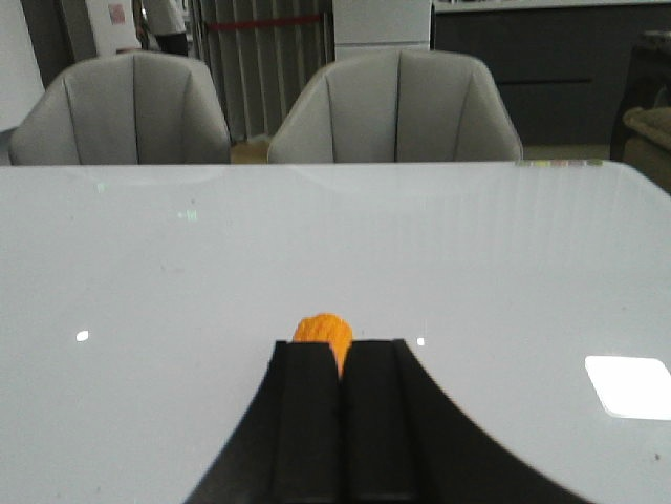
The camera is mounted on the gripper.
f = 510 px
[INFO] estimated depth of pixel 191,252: 24.1 inches
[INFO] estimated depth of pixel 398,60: 41.2 inches
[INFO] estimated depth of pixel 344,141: 41.3 inches
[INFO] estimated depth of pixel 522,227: 25.0 inches
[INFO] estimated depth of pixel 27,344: 17.9 inches
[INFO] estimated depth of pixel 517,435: 13.4 inches
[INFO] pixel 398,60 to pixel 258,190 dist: 17.8 inches
